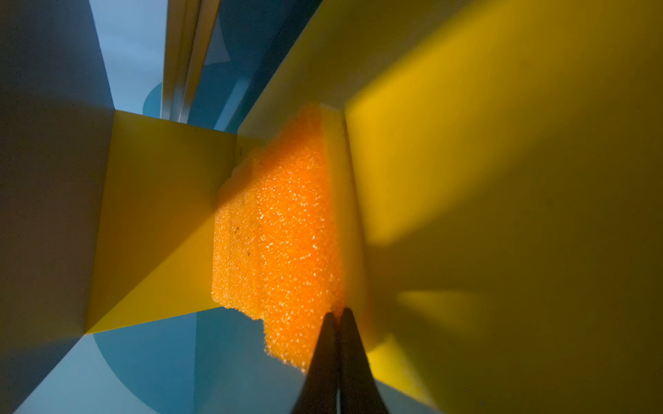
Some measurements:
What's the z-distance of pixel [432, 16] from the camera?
approximately 0.083 m
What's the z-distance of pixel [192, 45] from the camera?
approximately 0.194 m
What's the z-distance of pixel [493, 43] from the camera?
approximately 0.067 m
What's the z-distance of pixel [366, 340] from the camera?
approximately 0.102 m
